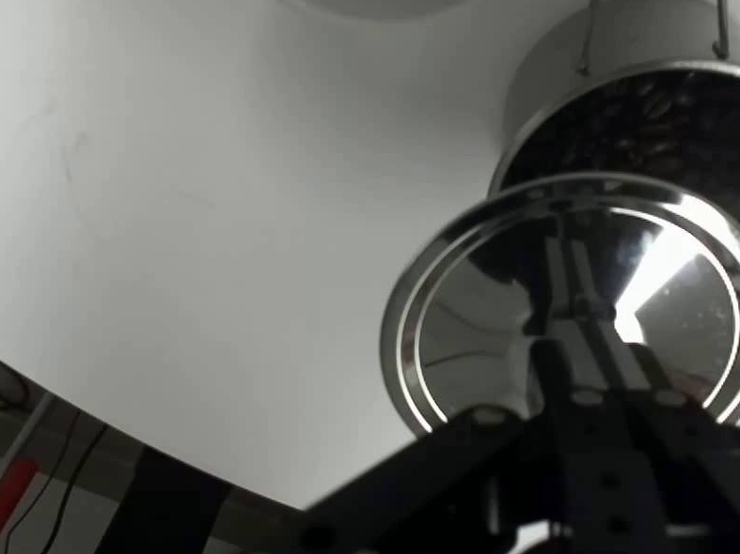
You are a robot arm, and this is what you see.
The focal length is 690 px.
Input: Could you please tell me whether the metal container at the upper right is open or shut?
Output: It is open, with its dark contents partly visible.
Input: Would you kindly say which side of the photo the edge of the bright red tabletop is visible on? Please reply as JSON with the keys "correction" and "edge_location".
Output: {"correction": "The tabletop is white, not bright red.", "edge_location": "lower left"}
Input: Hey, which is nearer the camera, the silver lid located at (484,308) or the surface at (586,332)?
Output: Between the silver lid located at (484,308) and the surface at (586,332), the one more in the foreground is the surface at (586,332).
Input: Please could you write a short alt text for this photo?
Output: A robot gripper near a shiny round lid beside a metal container of dark, bean-like pieces on a white table.
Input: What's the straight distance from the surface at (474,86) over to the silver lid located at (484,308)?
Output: The segment joining the surface at (474,86) and the silver lid located at (484,308) has a length of 4.0 in.
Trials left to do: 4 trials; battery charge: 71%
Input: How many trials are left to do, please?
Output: 4 trials
